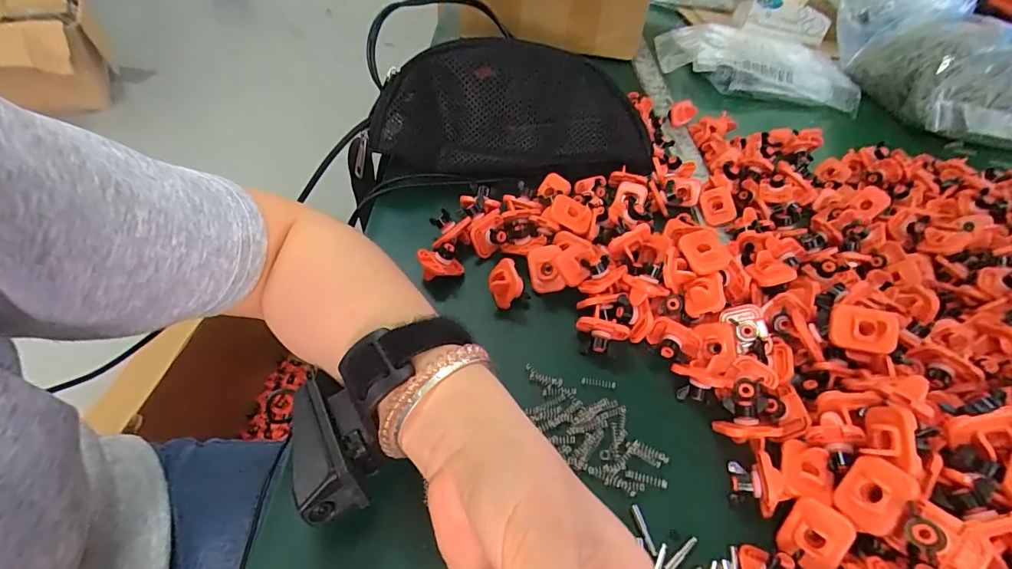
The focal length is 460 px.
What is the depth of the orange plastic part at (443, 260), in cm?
34.6
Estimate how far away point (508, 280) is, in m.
0.328
